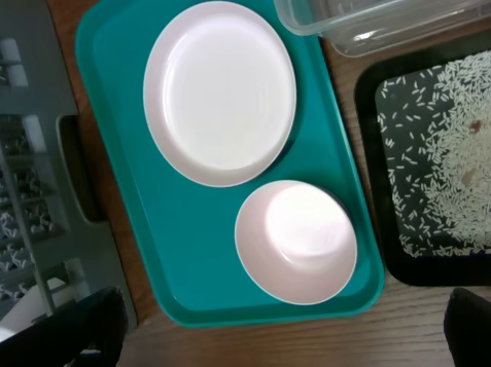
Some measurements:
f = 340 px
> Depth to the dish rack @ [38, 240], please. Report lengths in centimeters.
About 39.5cm.
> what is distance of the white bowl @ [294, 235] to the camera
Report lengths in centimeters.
I'd say 35.6cm.
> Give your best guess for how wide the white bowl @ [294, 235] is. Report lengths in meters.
About 0.121m across.
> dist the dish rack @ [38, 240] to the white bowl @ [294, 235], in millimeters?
About 307mm, straight-line.
